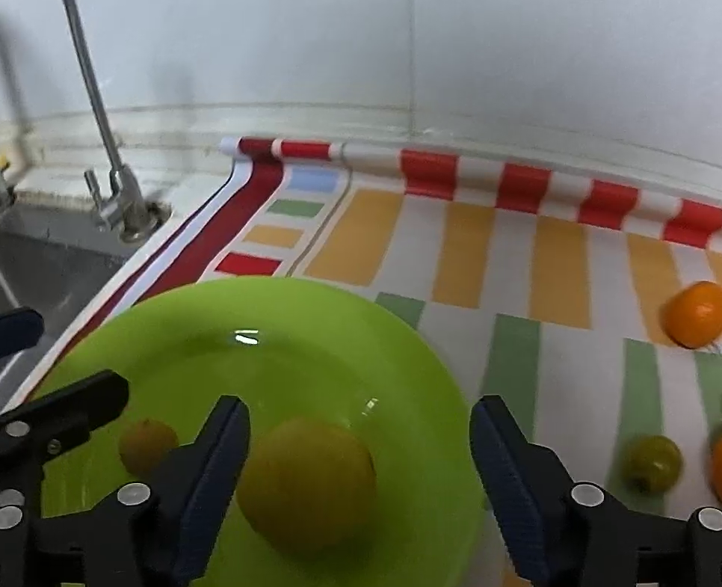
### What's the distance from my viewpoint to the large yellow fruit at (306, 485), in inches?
Roughly 5.5 in from the viewpoint.

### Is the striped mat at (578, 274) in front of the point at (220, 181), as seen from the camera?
Yes.

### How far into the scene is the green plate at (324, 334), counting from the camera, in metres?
About 0.232 m.

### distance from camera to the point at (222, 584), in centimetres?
About 14.8 cm.

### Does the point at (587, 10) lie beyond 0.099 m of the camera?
Yes.

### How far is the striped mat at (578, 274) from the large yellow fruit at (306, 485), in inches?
About 8.6 in.

